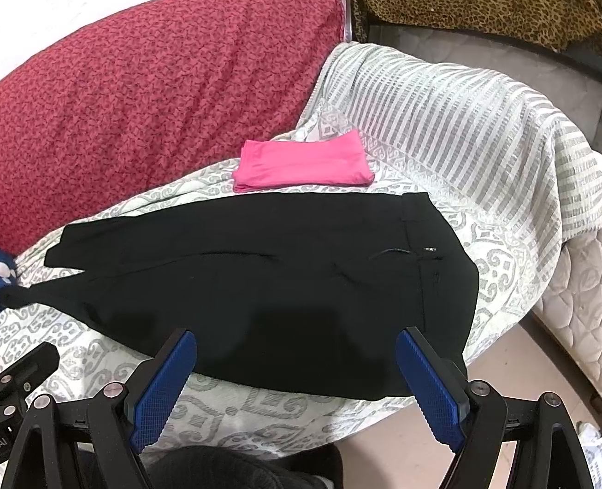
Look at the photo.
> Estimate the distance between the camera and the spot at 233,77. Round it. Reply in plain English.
53 centimeters from the camera.
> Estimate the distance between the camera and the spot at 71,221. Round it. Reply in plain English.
50 centimeters from the camera.
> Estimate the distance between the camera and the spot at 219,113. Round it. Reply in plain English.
56 centimeters from the camera.
